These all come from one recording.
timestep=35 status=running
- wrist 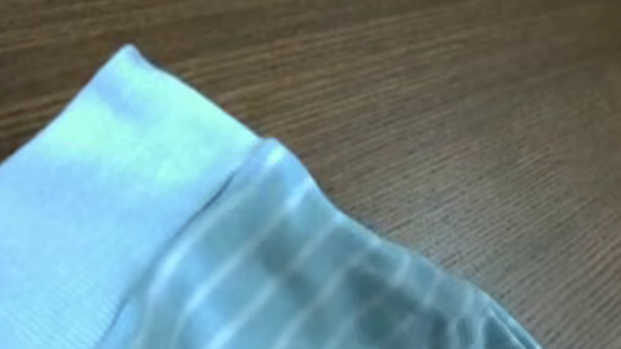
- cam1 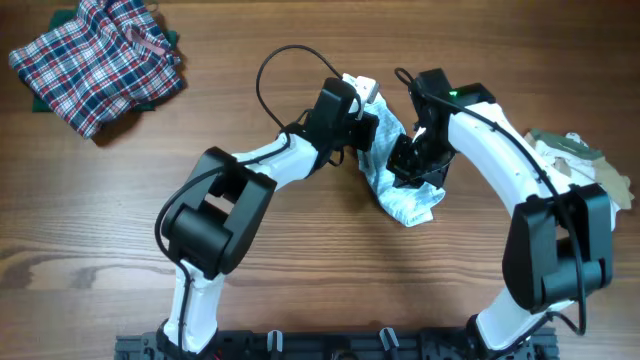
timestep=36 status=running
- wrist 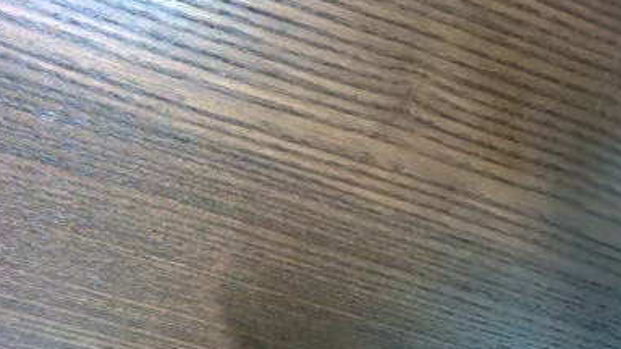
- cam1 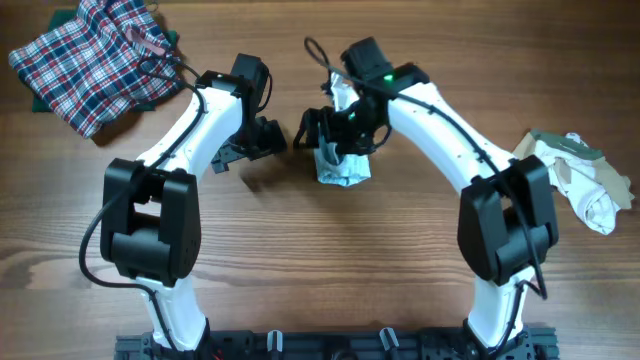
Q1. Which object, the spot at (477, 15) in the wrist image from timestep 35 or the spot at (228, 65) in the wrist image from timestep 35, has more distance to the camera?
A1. The spot at (477, 15) in the wrist image from timestep 35.

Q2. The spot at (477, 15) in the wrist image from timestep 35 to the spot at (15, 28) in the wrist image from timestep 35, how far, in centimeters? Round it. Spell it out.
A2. Sixteen centimetres.

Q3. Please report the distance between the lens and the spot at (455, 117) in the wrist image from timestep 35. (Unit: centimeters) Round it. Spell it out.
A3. Nineteen centimetres.

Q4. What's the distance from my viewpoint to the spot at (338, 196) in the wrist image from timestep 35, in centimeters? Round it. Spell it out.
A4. Fifteen centimetres.

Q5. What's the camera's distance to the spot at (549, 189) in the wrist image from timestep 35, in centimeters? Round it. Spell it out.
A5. Nineteen centimetres.

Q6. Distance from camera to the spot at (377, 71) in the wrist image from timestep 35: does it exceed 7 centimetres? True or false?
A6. True.

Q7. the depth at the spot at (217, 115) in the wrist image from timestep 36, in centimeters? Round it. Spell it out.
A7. Twelve centimetres.

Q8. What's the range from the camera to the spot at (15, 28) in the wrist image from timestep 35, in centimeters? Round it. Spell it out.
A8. Fourteen centimetres.

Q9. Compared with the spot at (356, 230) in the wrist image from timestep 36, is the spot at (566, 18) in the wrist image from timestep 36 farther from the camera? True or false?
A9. False.

